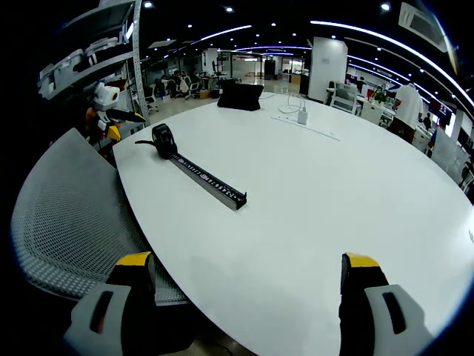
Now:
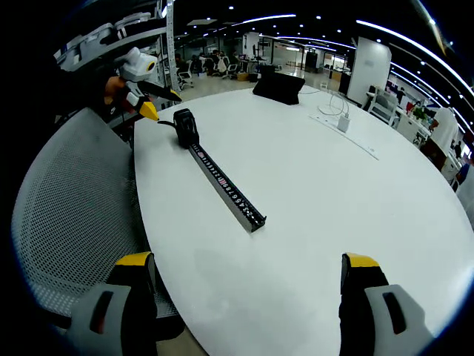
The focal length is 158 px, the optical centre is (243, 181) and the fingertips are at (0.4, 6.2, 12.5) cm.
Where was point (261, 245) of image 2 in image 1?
[247, 219]
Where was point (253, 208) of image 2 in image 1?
[234, 190]
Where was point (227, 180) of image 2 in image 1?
[208, 174]
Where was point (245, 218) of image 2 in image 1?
[229, 199]
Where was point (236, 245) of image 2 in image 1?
[224, 223]
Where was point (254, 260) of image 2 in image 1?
[244, 231]
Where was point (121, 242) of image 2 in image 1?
[121, 241]
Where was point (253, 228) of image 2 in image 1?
[238, 205]
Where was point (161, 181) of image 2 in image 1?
[149, 187]
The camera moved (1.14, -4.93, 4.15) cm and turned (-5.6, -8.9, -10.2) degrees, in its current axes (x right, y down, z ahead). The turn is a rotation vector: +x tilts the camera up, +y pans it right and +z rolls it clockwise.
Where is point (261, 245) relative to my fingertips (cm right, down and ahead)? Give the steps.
In image 1: (247, 219)
Lens distortion: too large to triangulate
Depth by eye ~ 20.3 cm
Right of the camera ~ 2.5 cm
Down from the camera ~ 8.8 cm
From the fingertips = (right, down, depth) - fingertips = (2.5, 8.8, 20.3) - (0.4, 6.2, 12.5) = (2.1, 2.6, 7.8) cm
Between the fingers? no
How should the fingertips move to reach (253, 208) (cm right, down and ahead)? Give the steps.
In image 1: (234, 190)
Lens distortion: small
Without the rotation = (234, 190) rotated by (5.6, 8.9, 10.2) degrees = (258, 175)
Disparity in y = 175 - 208 = -33 px
Pixels from centre = 175 - 181 = -6 px
Depth = (focal length * move down - pixels from centre * move ahead) / disparity = (158 * (-4.93) - (-6) * 4.15) / (-33) = (-778.94 - (-24.9)) / (-33) = -754.04 / (-33) = 22.8 cm
Right of the camera = (x - centre x) * depth / focal length = (253 - 243) * 22.8 / 158 = 1.4 cm
Down from the camera = (y - centre y) * depth / focal length = (208 - 181) * 22.8 / 158 = 3.9 cm
From the fingertips = (right, down, depth) - fingertips = (1.4, 3.9, 22.8) - (0.4, 6.2, 12.5) = (1.0, -2.3, 10.3) cm
Between the fingers? no
